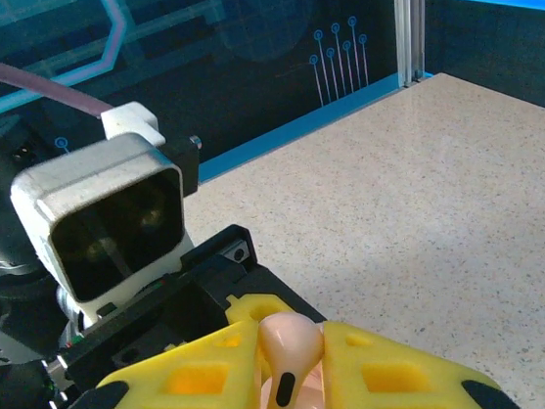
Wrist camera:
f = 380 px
Prompt: In this picture, how far from the camera is the spot at pixel 172,295? I need it in m. A rough figure will do.
Response: 0.15 m

Prompt: What distance is the spot at pixel 497,145 from the camera at? I need it in m. A rough figure will do.
Response: 0.54 m

Prompt: Which of these is closer to the viewer: the spot at pixel 223,82 or the spot at pixel 82,19?
Response: The spot at pixel 82,19

Prompt: Between the spot at pixel 250,46 and the spot at pixel 21,265, which is nearer the lens?
Response: The spot at pixel 21,265

Prompt: What's the z-distance of the spot at pixel 51,55 from the camera? I need it in m. A rough figure will do.
Response: 0.53 m

Prompt: how far away is the spot at pixel 172,295 from the spot at pixel 51,55
I need it in m. A rough figure will do.
Response: 0.53 m

Prompt: how far is it the spot at pixel 82,19 to the spot at pixel 497,145
I need it in m. A rough figure will do.
Response: 0.61 m

Prompt: how far the spot at pixel 250,46 from the spot at pixel 21,265
I need it in m. A rough figure will do.
Response: 0.56 m

